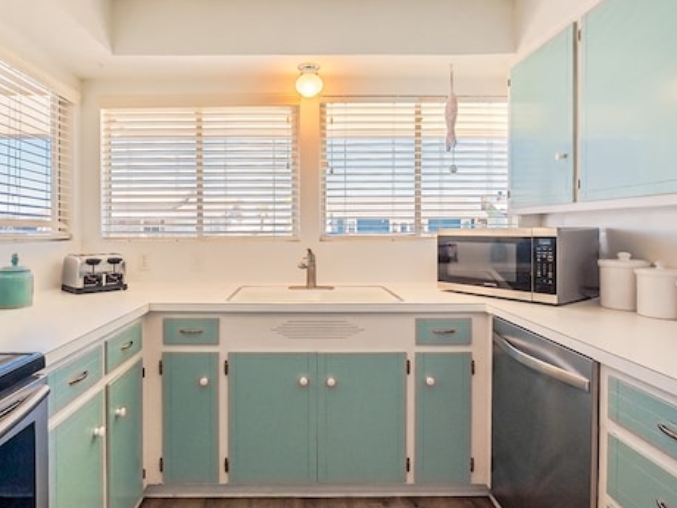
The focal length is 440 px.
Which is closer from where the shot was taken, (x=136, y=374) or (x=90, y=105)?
(x=136, y=374)

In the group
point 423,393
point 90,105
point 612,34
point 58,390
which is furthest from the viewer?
point 90,105

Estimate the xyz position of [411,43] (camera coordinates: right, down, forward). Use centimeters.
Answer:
(35, -105, 223)

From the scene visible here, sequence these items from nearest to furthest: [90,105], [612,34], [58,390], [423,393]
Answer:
[58,390], [612,34], [423,393], [90,105]

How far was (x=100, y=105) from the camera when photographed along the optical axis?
2447mm

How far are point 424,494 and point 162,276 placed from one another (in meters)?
1.77

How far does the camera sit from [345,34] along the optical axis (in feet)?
7.17

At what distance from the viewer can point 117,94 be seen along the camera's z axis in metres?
2.46

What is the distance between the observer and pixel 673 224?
5.88 feet

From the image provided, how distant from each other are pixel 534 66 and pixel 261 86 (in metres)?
1.41

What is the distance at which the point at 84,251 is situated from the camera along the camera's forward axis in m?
2.47

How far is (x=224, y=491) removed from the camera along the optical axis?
6.58 ft

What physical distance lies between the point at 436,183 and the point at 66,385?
215 cm

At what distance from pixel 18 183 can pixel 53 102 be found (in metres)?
0.58

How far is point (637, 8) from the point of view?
154cm

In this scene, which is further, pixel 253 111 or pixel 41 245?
pixel 253 111

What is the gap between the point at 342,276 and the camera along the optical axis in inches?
104

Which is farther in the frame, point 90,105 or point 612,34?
point 90,105

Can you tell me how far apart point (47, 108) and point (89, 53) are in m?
0.38

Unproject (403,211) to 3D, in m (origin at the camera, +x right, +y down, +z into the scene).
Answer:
(0.38, -0.26, 2.69)

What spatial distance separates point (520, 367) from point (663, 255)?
0.71 m

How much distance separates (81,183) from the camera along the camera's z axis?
2463 mm

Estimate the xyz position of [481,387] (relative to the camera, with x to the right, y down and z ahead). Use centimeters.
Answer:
(62, 59, 205)
